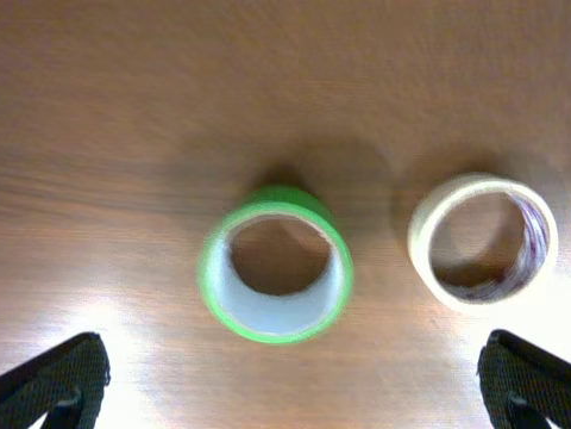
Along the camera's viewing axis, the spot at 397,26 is 9 inches out.
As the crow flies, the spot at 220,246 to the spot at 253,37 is 5 inches.
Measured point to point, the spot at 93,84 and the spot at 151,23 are 2 inches apart.
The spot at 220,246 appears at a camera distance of 10 inches.
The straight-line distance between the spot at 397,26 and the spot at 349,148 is 3 inches.
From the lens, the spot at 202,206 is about 11 inches away.
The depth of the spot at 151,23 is 10 inches.
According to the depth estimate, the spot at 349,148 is 10 inches from the camera.
